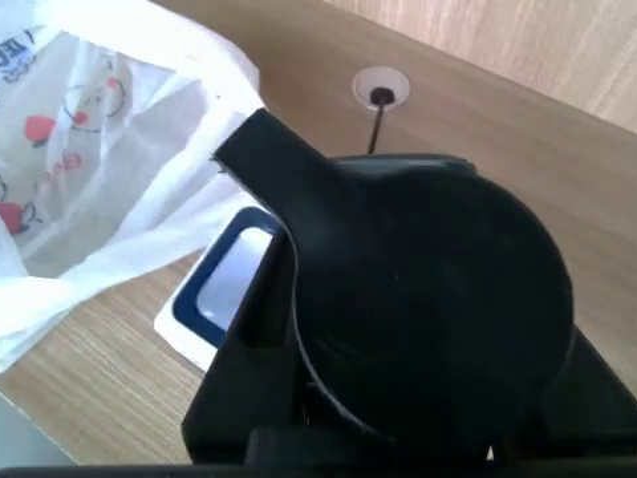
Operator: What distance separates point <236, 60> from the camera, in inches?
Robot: 13.6 inches
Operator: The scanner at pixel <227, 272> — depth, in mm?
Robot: 286 millimeters
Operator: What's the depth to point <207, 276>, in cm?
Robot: 28.8 centimeters
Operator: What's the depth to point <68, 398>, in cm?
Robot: 32.1 centimeters
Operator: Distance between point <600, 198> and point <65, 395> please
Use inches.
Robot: 18.0 inches
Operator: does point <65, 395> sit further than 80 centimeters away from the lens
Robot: No
